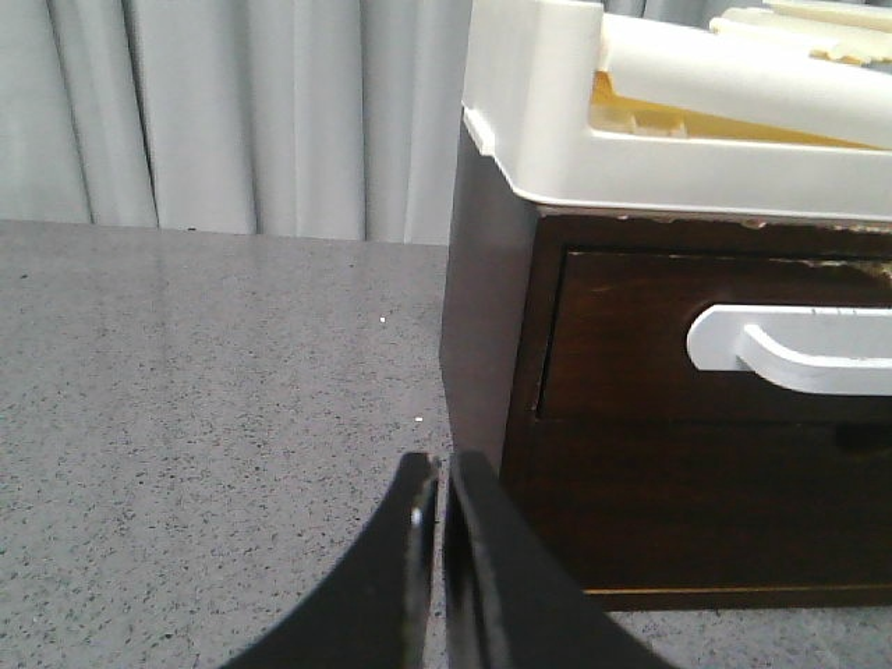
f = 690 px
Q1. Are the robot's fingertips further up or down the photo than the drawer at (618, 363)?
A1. down

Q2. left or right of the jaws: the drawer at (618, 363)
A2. right

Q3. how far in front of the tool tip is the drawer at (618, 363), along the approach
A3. 16.2 centimeters

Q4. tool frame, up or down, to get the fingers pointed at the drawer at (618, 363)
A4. down

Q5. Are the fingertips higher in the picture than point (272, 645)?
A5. yes

